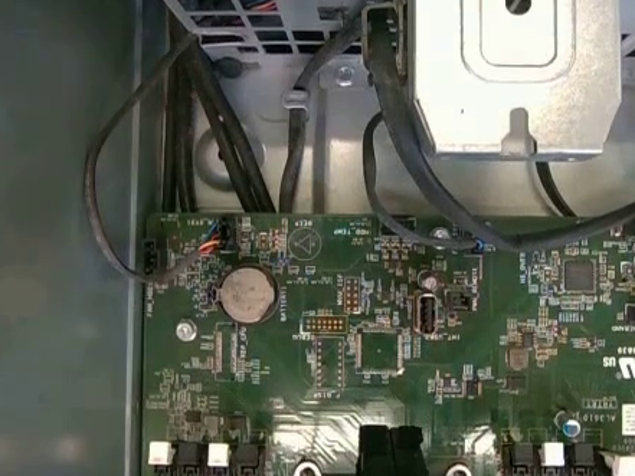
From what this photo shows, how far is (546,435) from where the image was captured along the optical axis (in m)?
0.204

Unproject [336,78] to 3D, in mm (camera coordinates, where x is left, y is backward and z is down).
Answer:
(-8, -226, -63)

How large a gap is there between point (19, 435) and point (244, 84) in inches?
5.90

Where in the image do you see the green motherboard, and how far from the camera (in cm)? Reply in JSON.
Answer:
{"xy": [504, 324], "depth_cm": 20.7}

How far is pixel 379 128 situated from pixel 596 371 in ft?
0.406

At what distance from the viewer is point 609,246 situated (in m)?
0.205

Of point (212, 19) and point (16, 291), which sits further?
point (212, 19)

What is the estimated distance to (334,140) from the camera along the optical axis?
229 mm

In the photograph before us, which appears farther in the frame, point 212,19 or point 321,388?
point 321,388

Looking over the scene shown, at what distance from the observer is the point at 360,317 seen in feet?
0.695

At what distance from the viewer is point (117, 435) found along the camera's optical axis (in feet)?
0.673

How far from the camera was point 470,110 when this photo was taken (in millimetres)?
129

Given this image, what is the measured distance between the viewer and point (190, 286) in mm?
218

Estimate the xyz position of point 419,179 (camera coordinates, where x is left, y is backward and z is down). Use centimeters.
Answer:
(-2.7, -15.1, -1.6)

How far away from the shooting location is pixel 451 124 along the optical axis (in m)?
0.130

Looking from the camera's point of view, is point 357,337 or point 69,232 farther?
point 357,337

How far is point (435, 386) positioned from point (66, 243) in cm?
13.3

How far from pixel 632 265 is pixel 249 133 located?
157 millimetres
